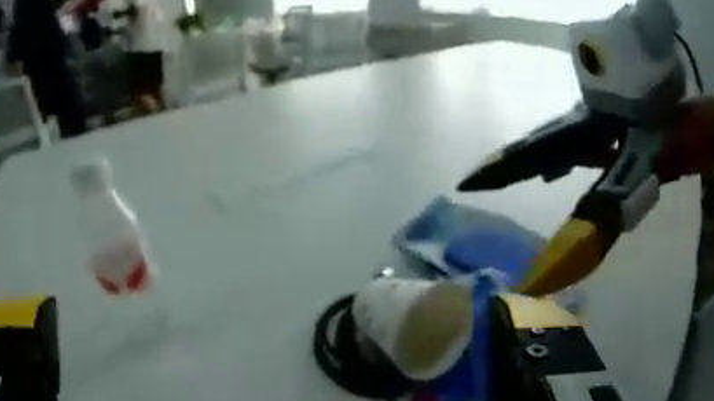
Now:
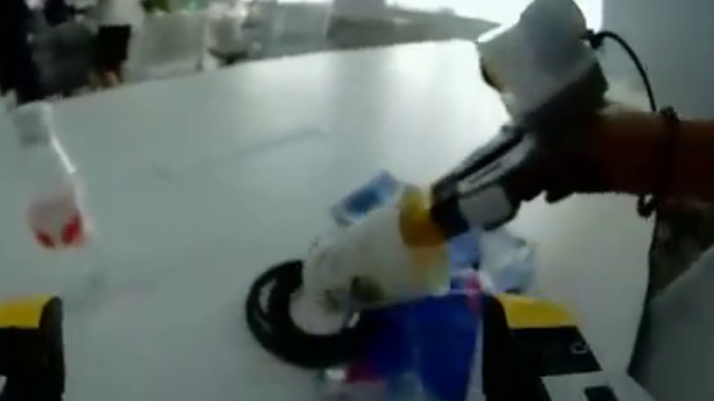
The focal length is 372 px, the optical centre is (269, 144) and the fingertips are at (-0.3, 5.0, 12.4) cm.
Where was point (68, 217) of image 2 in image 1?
[133, 264]
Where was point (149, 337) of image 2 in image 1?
[218, 376]
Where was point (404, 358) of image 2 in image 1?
[466, 384]
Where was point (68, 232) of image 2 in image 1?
[134, 279]
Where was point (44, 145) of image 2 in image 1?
[100, 193]
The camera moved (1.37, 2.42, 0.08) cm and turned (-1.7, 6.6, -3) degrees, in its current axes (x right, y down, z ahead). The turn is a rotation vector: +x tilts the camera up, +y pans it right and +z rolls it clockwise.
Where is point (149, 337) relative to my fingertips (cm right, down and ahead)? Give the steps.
In image 1: (218, 376)
Lens distortion: too large to triangulate
Depth ≈ 25.2 cm
Right of the camera ≈ -9.4 cm
Down from the camera ≈ 15.1 cm
Offset = (right, down, depth) - fingertips = (-9.4, 15.1, 25.2) - (-0.3, 5.0, 12.4) = (-9.1, 10.1, 12.8) cm
Is that point where the fingertips would close? no
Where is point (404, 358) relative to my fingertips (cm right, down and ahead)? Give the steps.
In image 1: (466, 384)
Lens distortion: too large to triangulate
Depth ≈ 20.1 cm
Right of the camera ≈ 8.8 cm
Down from the camera ≈ 13.9 cm
Offset = (right, down, depth) - fingertips = (8.8, 13.9, 20.1) - (-0.3, 5.0, 12.4) = (9.1, 8.9, 7.7) cm
Is that point where the fingertips would close? no
